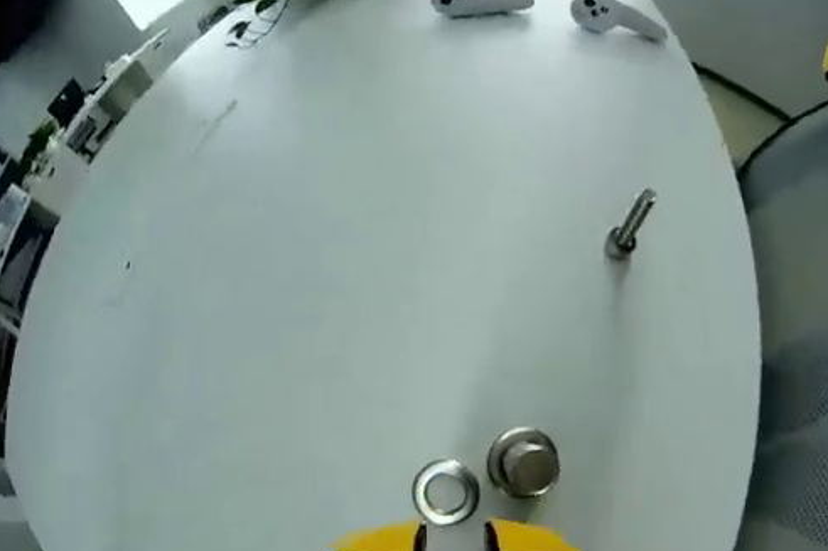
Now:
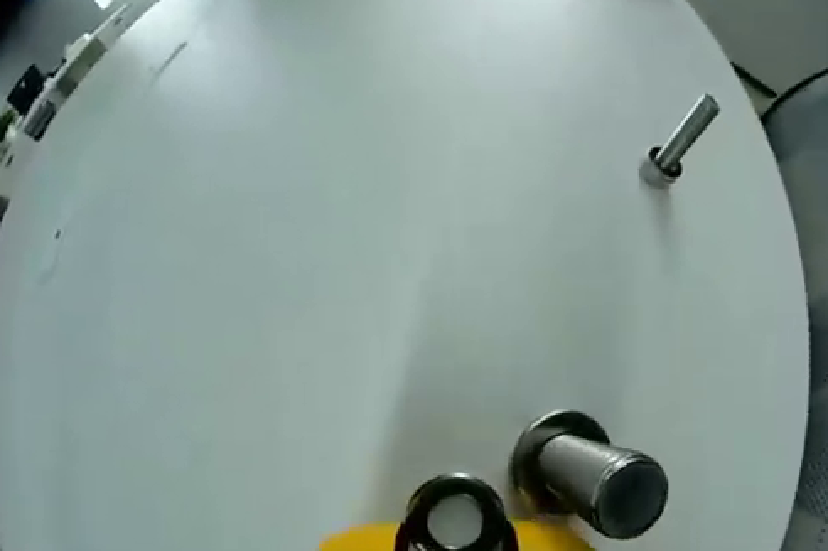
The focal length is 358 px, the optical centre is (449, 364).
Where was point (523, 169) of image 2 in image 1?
[513, 252]
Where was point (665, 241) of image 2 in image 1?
[619, 302]
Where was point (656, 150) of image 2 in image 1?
[616, 229]
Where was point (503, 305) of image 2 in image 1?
[492, 354]
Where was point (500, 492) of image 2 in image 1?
[485, 481]
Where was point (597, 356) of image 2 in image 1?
[557, 389]
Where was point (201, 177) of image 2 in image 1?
[272, 241]
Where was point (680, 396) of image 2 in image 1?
[624, 420]
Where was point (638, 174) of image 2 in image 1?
[603, 247]
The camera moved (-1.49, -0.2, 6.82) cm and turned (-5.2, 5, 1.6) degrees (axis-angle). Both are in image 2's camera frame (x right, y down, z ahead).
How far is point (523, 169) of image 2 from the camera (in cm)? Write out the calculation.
In image 1: (513, 252)
Lens distortion: too large to triangulate
Depth ~ 14.5 cm
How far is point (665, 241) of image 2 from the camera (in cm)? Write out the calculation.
In image 1: (619, 302)
Lens distortion: too large to triangulate
Depth ~ 14.0 cm
